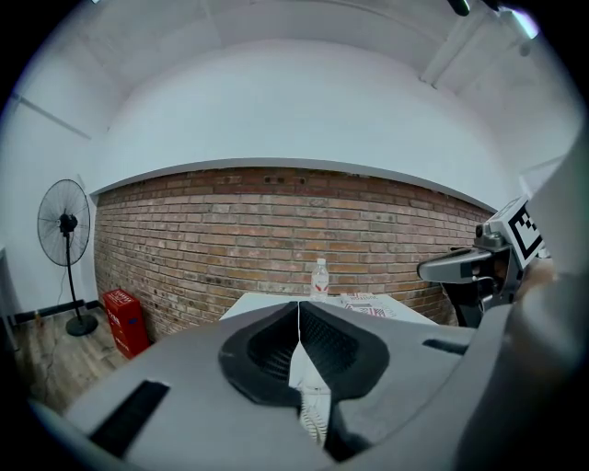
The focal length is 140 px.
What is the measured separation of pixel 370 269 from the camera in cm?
72.0

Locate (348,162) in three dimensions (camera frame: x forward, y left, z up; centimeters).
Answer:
(60.3, -25.2, 34.9)

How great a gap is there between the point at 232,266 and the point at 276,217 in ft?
1.186

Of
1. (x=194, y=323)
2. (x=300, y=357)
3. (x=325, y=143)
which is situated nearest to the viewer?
(x=300, y=357)

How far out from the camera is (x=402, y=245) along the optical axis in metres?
0.730

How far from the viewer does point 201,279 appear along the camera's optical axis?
707mm

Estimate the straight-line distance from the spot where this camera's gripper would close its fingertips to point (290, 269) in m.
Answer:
0.621

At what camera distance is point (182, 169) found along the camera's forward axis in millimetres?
665

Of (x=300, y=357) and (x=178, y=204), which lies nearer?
(x=300, y=357)

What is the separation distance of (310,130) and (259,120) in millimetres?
284

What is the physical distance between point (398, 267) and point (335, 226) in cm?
47.8

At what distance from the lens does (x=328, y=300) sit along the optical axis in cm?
66.3

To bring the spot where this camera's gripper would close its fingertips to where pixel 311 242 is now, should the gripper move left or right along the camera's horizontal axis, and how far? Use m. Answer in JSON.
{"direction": "right", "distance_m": 0.073}

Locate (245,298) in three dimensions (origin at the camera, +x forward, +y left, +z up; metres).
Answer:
(0.622, 0.248, -0.313)

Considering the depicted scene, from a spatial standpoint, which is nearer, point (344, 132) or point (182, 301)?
point (344, 132)

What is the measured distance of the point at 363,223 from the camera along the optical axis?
2.409ft

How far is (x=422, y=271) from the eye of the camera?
0.151 m

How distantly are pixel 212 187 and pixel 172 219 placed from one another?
352 millimetres

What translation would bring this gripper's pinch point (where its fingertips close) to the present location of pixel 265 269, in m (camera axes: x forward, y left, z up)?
(0.604, 0.170, -0.134)

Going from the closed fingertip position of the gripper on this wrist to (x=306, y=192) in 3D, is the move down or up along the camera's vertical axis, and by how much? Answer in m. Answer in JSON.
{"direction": "up", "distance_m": 0.284}

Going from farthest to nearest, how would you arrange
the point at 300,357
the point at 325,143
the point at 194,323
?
the point at 194,323
the point at 325,143
the point at 300,357

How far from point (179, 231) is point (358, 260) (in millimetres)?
1091

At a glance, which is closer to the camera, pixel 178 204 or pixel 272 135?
pixel 272 135

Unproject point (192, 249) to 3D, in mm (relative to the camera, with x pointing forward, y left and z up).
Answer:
(717, 616, -90)

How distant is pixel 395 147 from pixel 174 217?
1.401 m

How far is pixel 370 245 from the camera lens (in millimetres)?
728

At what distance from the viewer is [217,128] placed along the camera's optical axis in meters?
0.610
